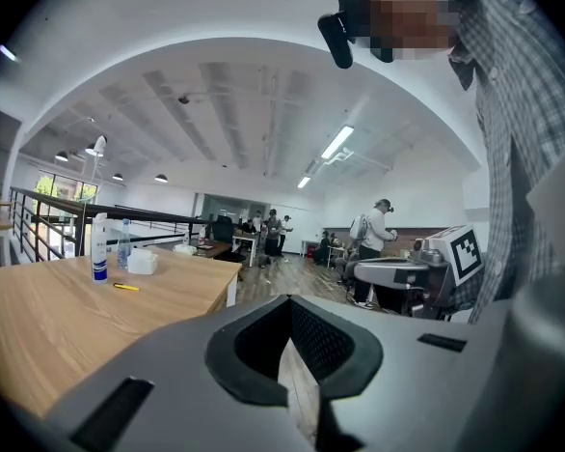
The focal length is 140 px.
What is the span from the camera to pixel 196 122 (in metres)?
3.357

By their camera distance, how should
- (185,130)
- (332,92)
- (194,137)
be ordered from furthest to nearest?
(194,137) > (185,130) > (332,92)

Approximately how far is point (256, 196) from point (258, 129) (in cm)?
283.5

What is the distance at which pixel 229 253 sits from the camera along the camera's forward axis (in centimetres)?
267.8

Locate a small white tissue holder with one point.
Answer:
[143,262]

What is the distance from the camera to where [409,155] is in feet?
7.283

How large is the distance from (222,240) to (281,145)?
10.254 ft

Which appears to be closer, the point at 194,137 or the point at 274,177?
the point at 194,137

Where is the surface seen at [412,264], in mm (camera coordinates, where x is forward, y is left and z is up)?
(168, -193, -58)

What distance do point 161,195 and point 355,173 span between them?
24.934 ft

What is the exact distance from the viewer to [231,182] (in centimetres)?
577.6

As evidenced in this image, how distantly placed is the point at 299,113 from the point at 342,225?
3438 mm

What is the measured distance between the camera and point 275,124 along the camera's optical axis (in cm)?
288.7

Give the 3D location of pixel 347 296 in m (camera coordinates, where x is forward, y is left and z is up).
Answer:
(2.279, -1.136, -1.260)

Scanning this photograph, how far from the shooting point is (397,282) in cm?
16.0

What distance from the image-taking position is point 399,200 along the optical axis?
8.062ft

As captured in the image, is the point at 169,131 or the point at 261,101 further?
the point at 169,131

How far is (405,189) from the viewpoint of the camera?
232.1 centimetres
